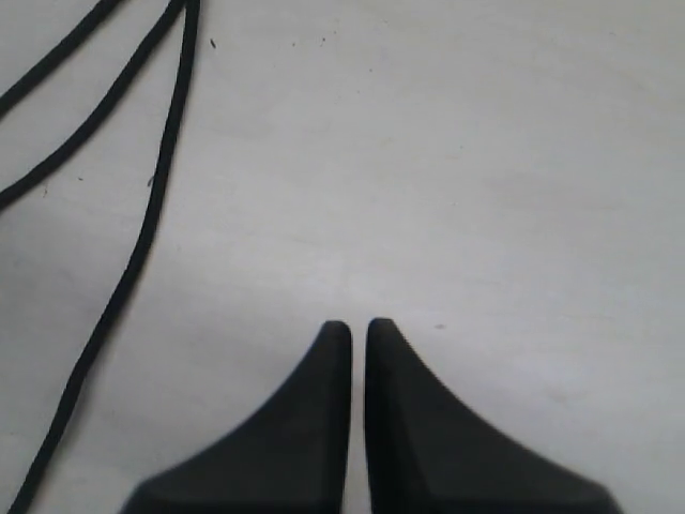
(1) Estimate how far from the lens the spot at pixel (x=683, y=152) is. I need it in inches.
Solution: about 10.5 inches
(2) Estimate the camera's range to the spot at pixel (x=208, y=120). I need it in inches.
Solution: about 10.8 inches
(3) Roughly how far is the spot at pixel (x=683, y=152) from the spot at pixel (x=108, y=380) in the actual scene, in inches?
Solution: about 11.9 inches
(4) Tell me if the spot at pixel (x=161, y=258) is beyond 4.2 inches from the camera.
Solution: yes
